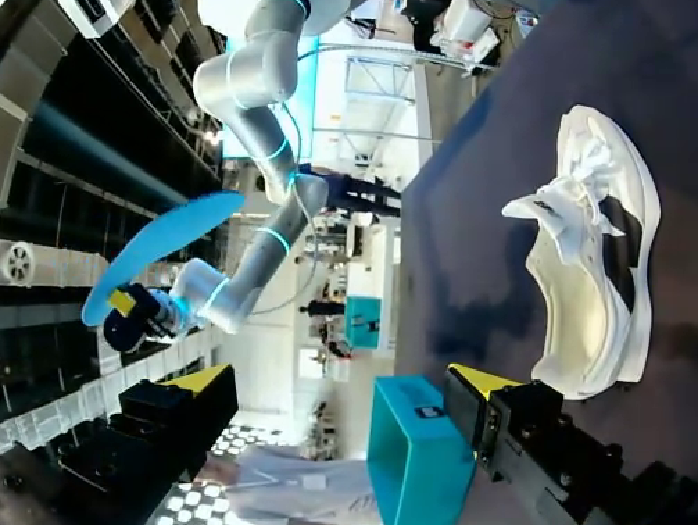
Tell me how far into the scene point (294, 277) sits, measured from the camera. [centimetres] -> The depth is 686.3 cm.
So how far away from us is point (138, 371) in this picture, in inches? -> Approximately 177.2 in.
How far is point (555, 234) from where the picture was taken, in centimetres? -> Depth: 16.1 cm.
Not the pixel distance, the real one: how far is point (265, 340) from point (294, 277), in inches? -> I'd say 67.7 in.
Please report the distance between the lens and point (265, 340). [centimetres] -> It's roughly 672.4 cm from the lens.
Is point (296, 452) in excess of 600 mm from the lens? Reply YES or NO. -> YES
